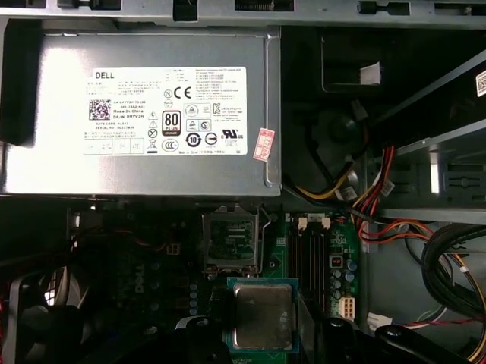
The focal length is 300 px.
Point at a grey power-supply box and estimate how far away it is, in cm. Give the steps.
Position in the image: (169, 111)
Edge pixels: (35, 112), (279, 112)
Size in the image = 279 − 35 = 244 px
Actual size ≈ 11.5 cm
Depth = focal length × actual size / size in the image = 300 × 11.5 / 244 = 14.1 cm
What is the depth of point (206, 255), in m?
0.265
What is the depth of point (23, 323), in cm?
13.8
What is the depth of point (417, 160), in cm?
26.9
